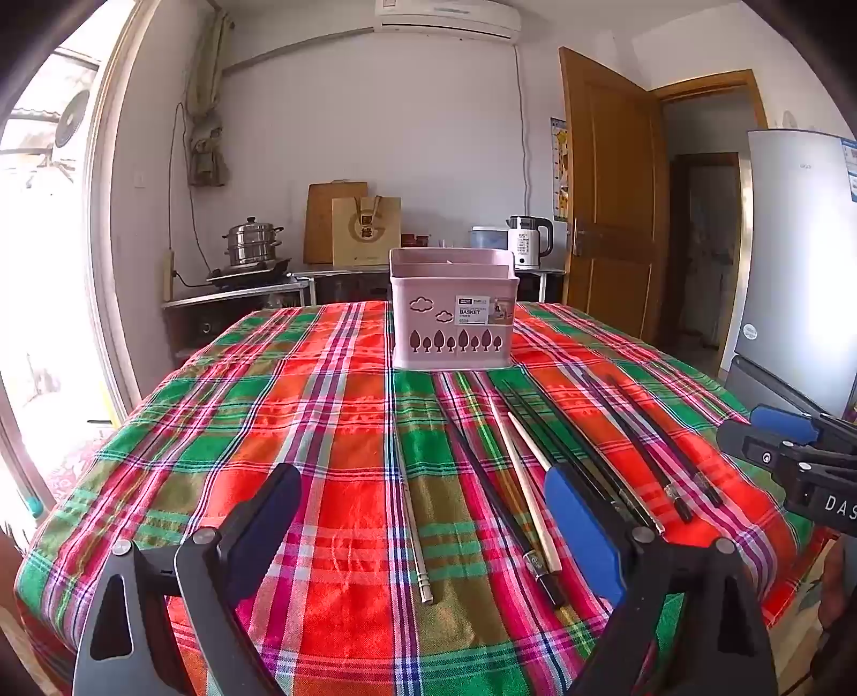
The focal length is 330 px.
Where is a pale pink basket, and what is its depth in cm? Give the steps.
Location: (442, 288)
Edges: (393, 309), (513, 309)
Size in the image = 513 - 393 = 120 px
Physical size: about 13.7 cm
Distance = focal length * physical size / size in the image = 330 * 13.7 / 120 = 37.7 cm
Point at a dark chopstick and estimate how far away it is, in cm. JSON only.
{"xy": [546, 581], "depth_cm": 13.6}
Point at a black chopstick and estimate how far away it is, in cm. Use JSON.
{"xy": [694, 472], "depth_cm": 19.2}
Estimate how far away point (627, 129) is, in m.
1.124
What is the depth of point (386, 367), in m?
0.385
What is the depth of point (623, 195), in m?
1.277
